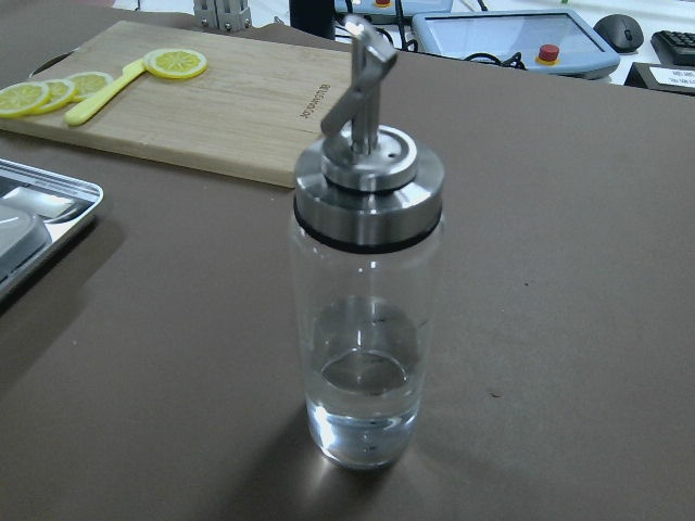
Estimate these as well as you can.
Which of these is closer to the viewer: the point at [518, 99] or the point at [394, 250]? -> point at [394, 250]
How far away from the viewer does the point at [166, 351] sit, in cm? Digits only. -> 31.1
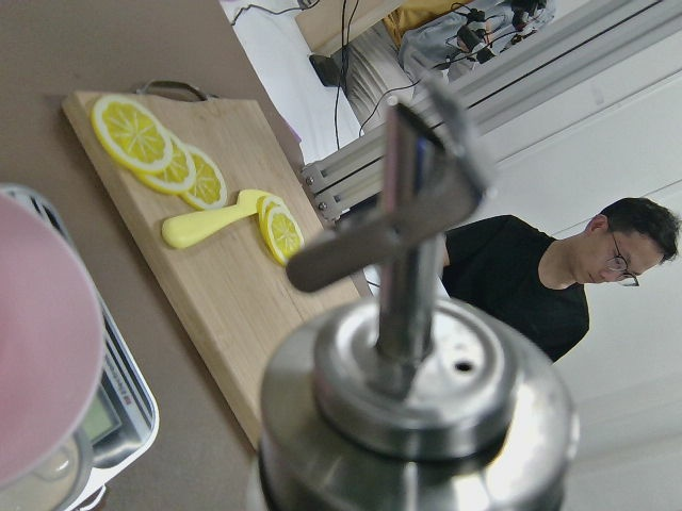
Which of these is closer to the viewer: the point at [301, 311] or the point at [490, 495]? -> point at [490, 495]
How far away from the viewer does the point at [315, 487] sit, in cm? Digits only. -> 11.3
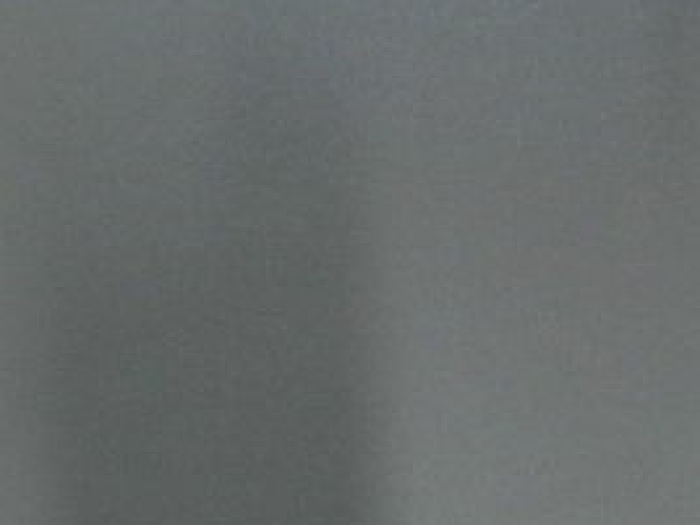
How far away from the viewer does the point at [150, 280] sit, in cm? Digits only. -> 36.4
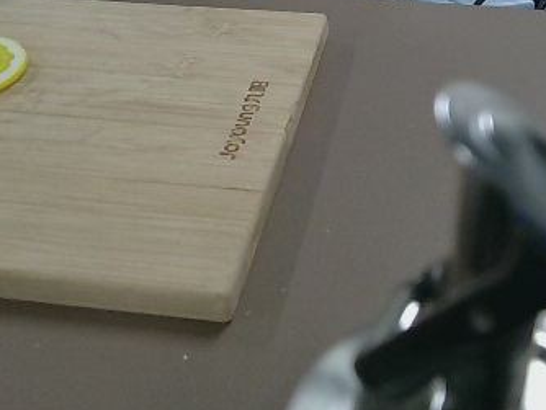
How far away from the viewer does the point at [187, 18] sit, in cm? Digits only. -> 48.0
